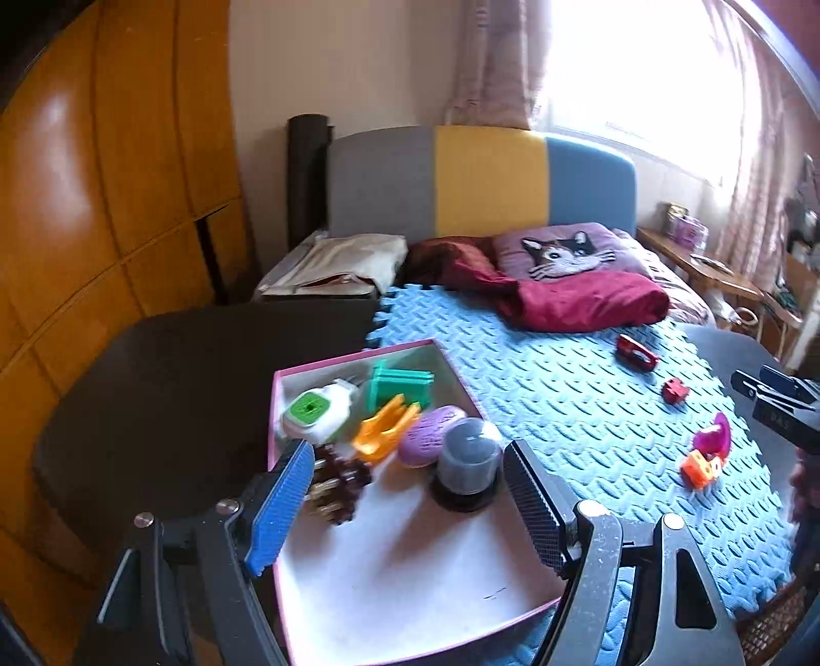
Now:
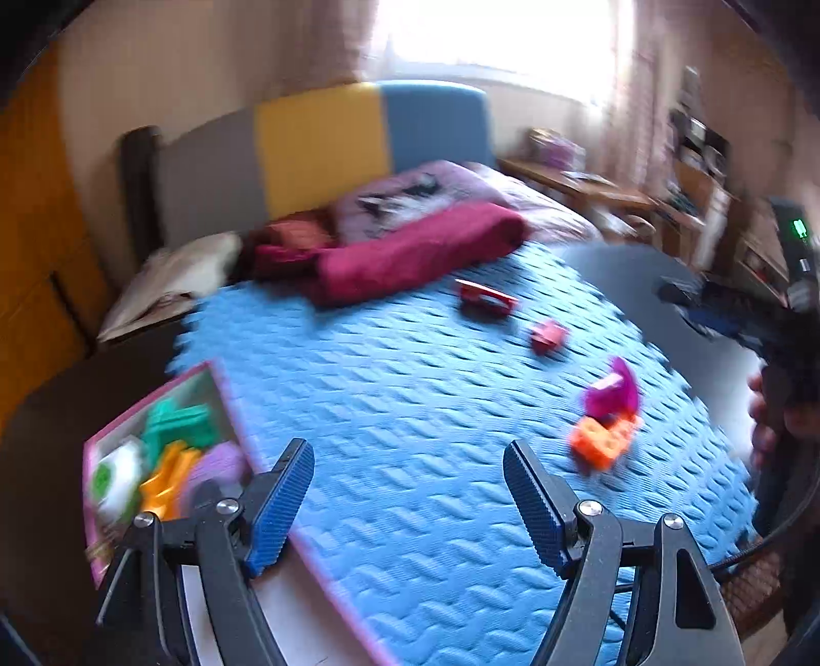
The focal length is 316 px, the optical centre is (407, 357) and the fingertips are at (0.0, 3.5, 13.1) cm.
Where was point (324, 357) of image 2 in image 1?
[519, 365]
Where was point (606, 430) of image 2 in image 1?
[706, 461]
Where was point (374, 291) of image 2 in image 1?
[557, 325]
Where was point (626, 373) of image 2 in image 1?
[724, 424]
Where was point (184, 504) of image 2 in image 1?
[409, 444]
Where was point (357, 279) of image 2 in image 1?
[546, 313]
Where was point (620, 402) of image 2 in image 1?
[718, 445]
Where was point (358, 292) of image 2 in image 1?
[546, 323]
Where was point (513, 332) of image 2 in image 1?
[652, 383]
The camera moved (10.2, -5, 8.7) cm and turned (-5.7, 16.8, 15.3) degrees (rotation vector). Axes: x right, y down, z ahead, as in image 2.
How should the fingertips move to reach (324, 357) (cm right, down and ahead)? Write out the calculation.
Same point in image 1: (519, 365)
Lens distortion: too large to triangulate
Depth: about 30.5 cm
Right of the camera: about -8.2 cm
Down from the camera: about 0.0 cm
From the fingertips = (right, down, depth) - fingertips = (-8.2, 0.0, 30.5) - (0.0, 3.5, 13.1) = (-8.2, -3.5, 17.4) cm
Between the fingers? no
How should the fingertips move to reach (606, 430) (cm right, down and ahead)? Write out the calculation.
Same point in image 1: (706, 461)
Lens distortion: noticeable, but triangulation still works here
Without the rotation = (706, 461) rotated by (5.7, -16.8, -15.3) degrees = (572, 357)
Shift in y = 357 - 430 = -73 px
Pixels from centre = 357 - 357 = 0 px
Depth = (focal length * move down - pixels from centre * move ahead) / shift = (316 * (-5) - 0 * 8.7) / (-73) = (-1580 - 0) / (-73) = -1580 / (-73) = 21.6 cm
Right of the camera: about 16.3 cm
Down from the camera: about 6.0 cm
From the fingertips = (right, down, depth) - fingertips = (16.3, 6.0, 21.6) - (0.0, 3.5, 13.1) = (16.3, 2.5, 8.5) cm
Between the fingers? no
